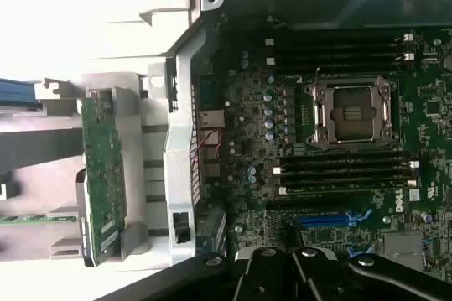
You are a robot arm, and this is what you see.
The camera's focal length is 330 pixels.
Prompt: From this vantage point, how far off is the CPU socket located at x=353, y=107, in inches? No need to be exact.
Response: The depth is 14 in.

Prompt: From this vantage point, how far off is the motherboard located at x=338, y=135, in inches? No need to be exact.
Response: The depth is 14 in.

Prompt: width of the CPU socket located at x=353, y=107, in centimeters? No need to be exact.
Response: Looks like 8 cm.

